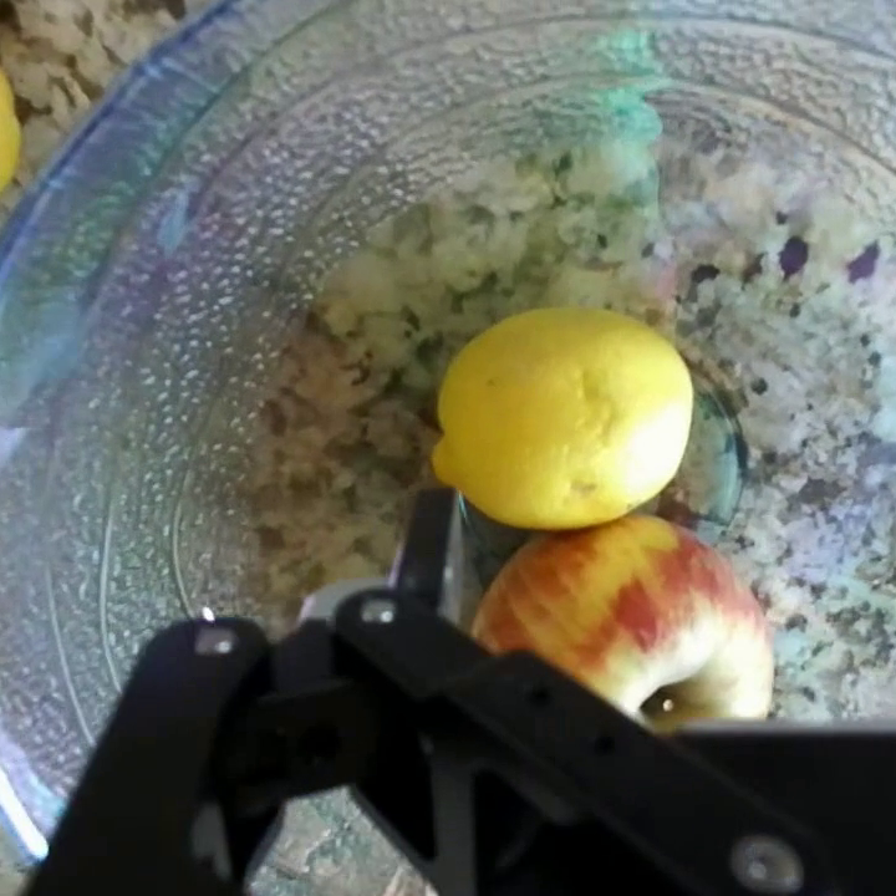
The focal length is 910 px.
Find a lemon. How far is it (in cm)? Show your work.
Location: (565, 402)
Opposite edges: (438, 404), (689, 432)
Size in the image = sqrt((689 - 438)**2 + (432 - 404)**2) = 253 px
Actual size ~ 6.4 cm
Depth = focal length * actual size / size in the image = 910 * 6.4 / 253 = 23.0 cm
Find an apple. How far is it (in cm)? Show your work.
Location: (615, 599)
Opposite edges: (514, 555), (773, 677)
Size in the image = sqrt((773 - 514)**2 + (677 - 555)**2) = 286 px
Actual size ~ 7.4 cm
Depth = focal length * actual size / size in the image = 910 * 7.4 / 286 = 23.5 cm
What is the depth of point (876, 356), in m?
0.279
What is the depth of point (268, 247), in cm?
20.8
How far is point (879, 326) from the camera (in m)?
0.275
